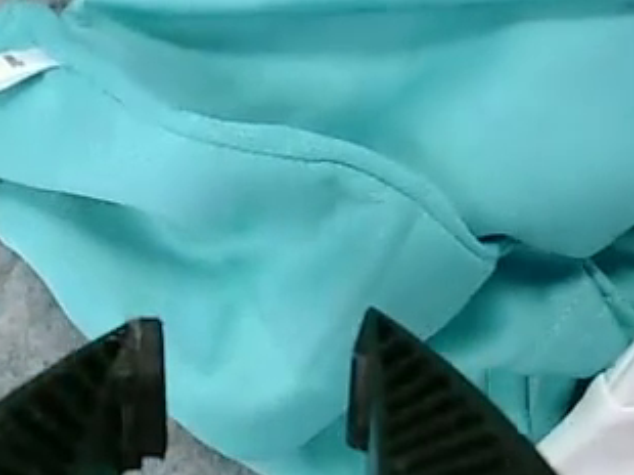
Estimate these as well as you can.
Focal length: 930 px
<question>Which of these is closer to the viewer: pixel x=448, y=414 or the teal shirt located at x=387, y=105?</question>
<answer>Pixel x=448, y=414</answer>
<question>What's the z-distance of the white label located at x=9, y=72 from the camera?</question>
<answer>About 18 centimeters</answer>
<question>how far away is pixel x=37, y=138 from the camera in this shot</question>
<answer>About 18 centimeters</answer>
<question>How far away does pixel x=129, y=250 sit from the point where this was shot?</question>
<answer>About 20 centimeters</answer>
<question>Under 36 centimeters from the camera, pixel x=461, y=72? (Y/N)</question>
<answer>Y</answer>
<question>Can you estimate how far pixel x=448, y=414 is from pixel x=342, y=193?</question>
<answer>About 7 centimeters</answer>
